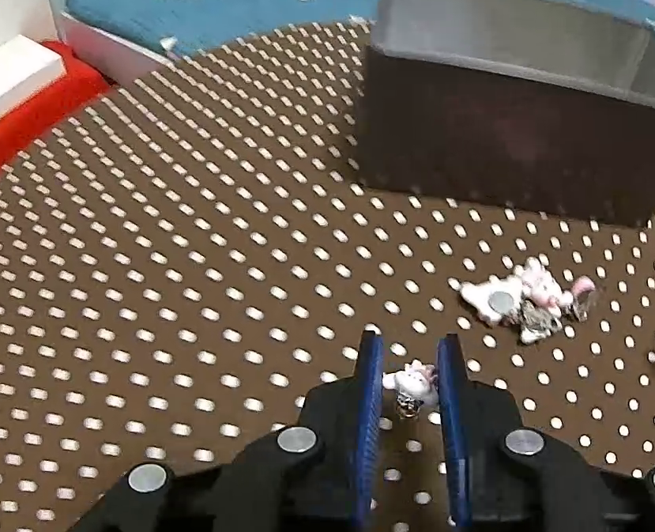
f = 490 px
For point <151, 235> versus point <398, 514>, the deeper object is point <151, 235>.
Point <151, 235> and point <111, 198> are 36 millimetres apart.
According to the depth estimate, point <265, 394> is 156 millimetres from the camera.
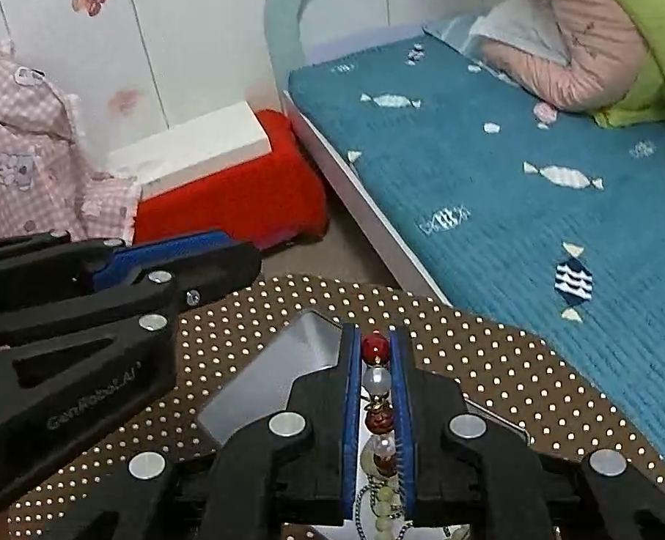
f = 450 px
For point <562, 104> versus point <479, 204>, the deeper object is point <562, 104>.
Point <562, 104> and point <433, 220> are 531 millimetres apart.
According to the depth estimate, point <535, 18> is 995 millimetres from the camera.
